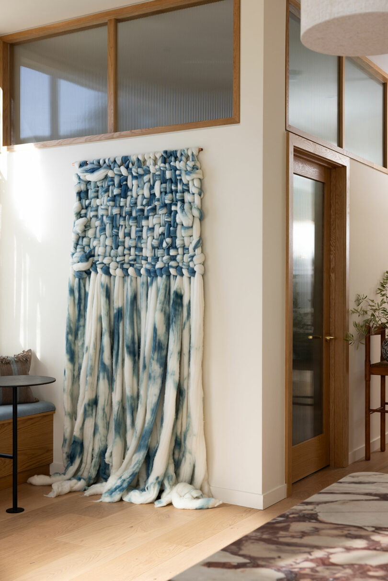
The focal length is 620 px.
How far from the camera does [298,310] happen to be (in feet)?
13.1

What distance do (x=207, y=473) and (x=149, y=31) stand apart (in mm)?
2747

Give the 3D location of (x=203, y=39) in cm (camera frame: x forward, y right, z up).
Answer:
(372, 6, 151)

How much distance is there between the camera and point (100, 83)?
13.4 ft

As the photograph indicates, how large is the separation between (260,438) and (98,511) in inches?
38.4

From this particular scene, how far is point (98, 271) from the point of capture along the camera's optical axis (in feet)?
12.8

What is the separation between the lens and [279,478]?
3.61m

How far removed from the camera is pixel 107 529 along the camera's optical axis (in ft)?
10.2

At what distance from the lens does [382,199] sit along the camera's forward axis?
5090 millimetres

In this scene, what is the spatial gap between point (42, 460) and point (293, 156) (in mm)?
2536

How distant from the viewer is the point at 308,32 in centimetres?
132

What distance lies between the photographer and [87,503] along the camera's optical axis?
11.6ft

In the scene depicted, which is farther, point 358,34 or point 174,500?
point 174,500

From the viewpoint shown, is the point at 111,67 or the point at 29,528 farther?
the point at 111,67

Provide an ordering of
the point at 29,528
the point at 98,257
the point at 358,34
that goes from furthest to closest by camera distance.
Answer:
the point at 98,257
the point at 29,528
the point at 358,34

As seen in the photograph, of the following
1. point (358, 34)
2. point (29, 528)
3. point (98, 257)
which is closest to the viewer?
point (358, 34)

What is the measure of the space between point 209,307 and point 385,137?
2.60m

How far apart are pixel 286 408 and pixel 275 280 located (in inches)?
30.2

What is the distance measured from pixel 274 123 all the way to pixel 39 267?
1869 mm

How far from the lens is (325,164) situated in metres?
4.26

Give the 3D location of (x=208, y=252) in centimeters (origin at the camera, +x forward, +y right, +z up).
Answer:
(363, 9, 22)

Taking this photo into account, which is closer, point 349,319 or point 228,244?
point 228,244

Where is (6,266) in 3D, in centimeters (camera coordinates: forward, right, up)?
(443, -135, 17)
